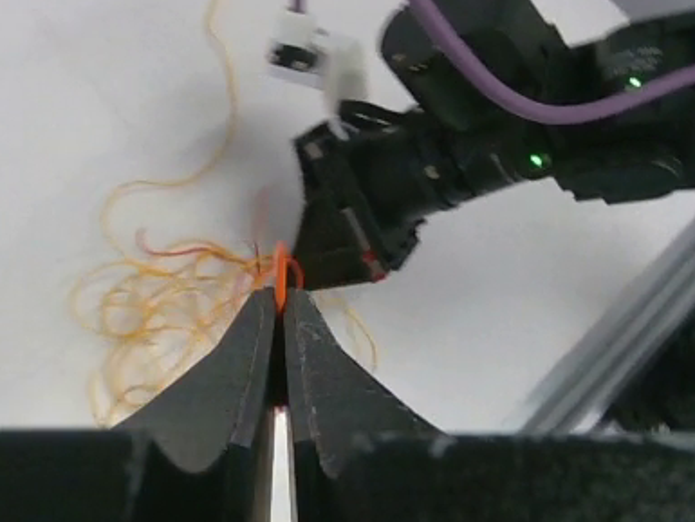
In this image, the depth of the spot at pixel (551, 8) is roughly 71.2 cm.
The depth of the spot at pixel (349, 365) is 10.0 cm.
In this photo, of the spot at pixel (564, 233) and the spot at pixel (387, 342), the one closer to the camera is the spot at pixel (387, 342).
